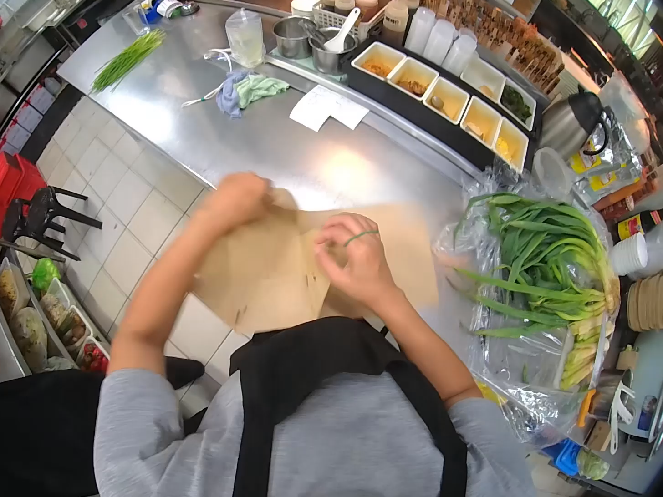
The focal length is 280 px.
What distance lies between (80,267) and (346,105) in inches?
76.18

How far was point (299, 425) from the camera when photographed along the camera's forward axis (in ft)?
0.738

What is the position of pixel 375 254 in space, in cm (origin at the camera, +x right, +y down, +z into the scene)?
(5.3, 0.8, 33.6)

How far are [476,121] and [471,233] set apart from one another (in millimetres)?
310

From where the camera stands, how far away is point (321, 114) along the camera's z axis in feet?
1.902

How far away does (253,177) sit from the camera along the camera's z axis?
36.8cm

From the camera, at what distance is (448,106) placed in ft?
1.908

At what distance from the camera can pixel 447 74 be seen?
21.33 inches

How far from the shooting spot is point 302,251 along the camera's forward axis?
1.387 feet

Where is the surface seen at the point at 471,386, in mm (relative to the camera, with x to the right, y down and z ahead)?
(207, 197, 330)

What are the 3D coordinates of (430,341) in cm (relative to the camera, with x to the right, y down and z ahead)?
(13.2, 12.1, 33.7)

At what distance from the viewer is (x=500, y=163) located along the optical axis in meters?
0.481

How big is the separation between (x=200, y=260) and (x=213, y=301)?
12.0 cm

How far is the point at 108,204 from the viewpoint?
4.712ft

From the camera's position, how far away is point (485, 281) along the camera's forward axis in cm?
51.2
